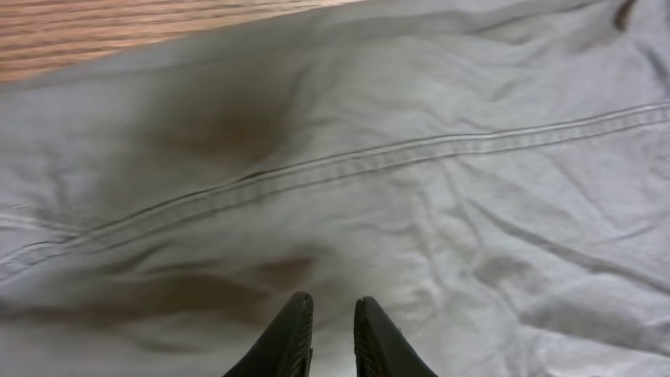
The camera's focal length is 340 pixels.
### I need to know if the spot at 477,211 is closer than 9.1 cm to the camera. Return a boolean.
false

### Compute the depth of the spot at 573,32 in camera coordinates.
17.6 cm

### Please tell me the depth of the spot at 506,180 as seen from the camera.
16.9 cm

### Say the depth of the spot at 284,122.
14.6 cm

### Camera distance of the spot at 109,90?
13.8 cm

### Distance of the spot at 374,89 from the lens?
16.1 cm

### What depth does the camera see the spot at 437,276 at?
15.9 cm

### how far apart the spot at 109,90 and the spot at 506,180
18.4 cm

